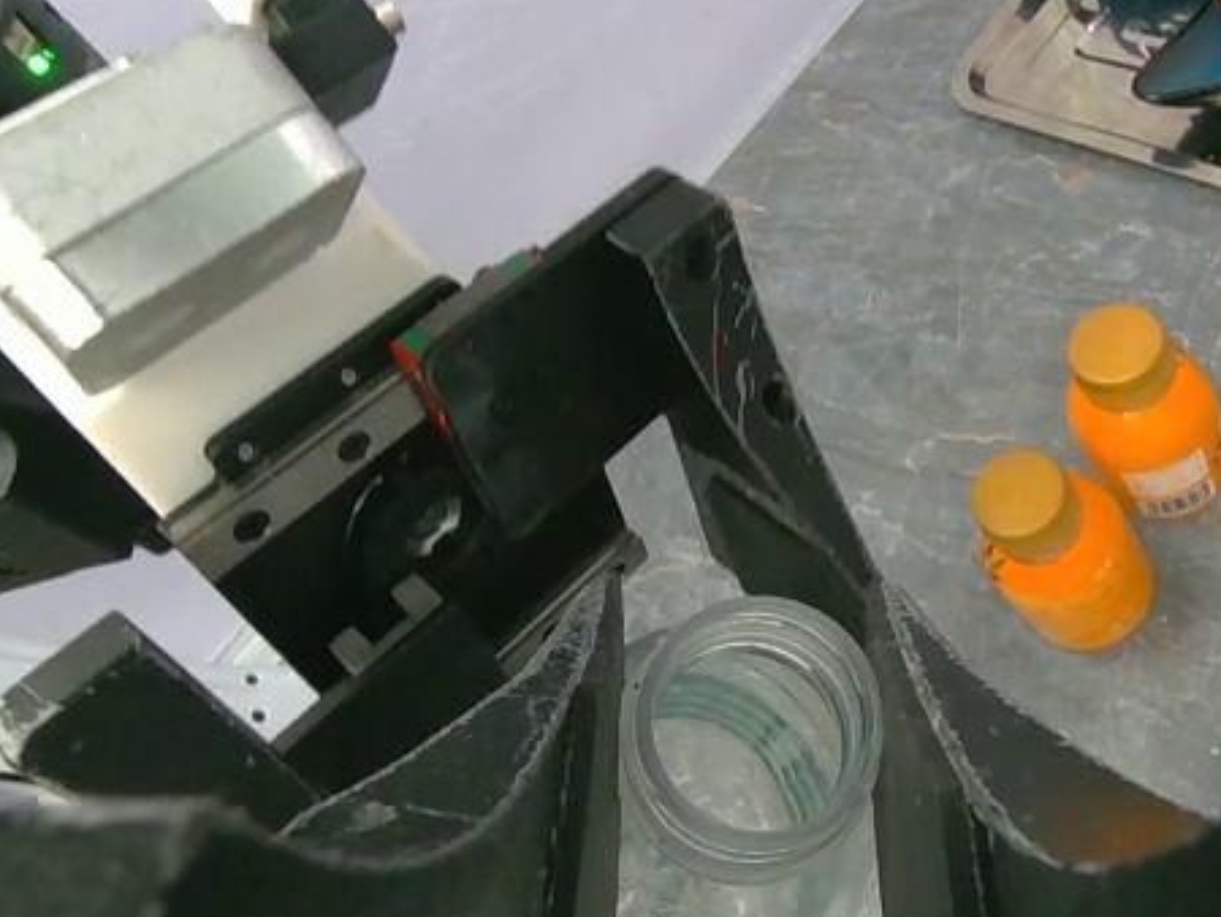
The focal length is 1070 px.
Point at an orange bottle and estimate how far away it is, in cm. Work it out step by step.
Pixel: (1062, 554)
Edge pixels: (1009, 599), (1111, 497)
Apparent size = √((1111 − 1009)² + (599 − 497)²) = 144 px
Actual size ≈ 6.0 cm
Depth = focal length × actual size ÷ apparent size = 1070 × 6.0 ÷ 144 = 44.6 cm
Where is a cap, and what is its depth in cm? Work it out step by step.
Pixel: (1026, 497)
Edge pixels: (1001, 456), (1051, 555)
Apparent size = √((1051 − 1001)² + (555 − 456)²) = 111 px
Actual size ≈ 4.4 cm
Depth = focal length × actual size ÷ apparent size = 1070 × 4.4 ÷ 111 = 42.4 cm
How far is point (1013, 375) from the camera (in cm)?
58.8
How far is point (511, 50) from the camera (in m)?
0.727
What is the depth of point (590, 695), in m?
0.114
